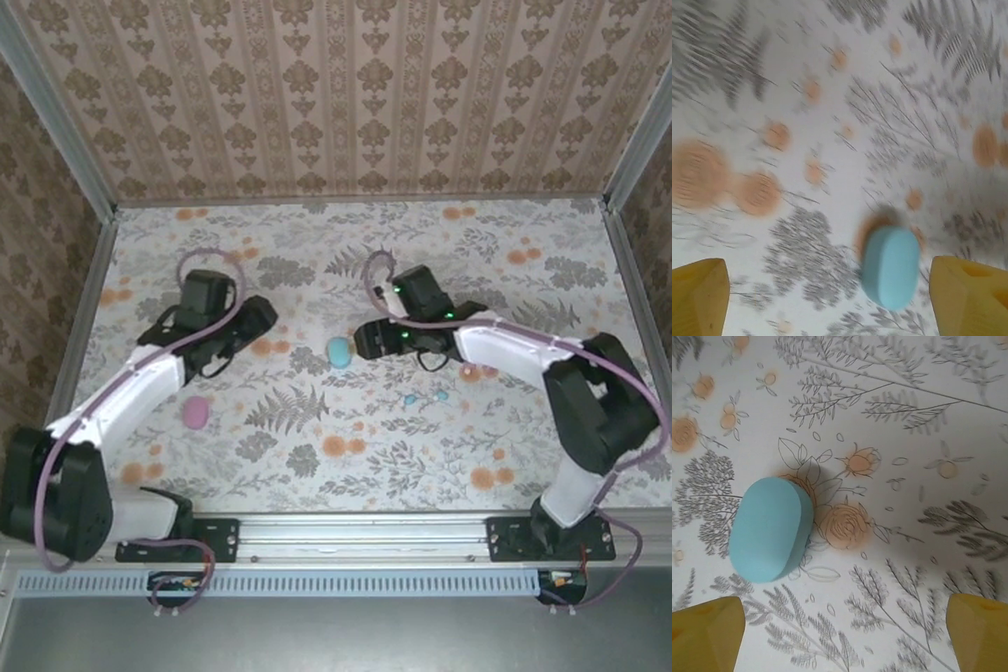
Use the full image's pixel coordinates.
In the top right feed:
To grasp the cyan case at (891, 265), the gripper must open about 4 centimetres.
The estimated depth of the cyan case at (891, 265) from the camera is 24 centimetres.
